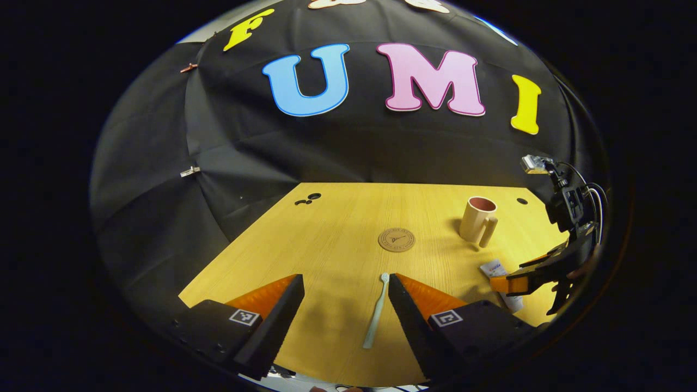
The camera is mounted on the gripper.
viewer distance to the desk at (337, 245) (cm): 40
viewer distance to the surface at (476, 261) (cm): 29
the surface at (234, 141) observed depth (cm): 61
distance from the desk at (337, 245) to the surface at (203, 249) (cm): 63
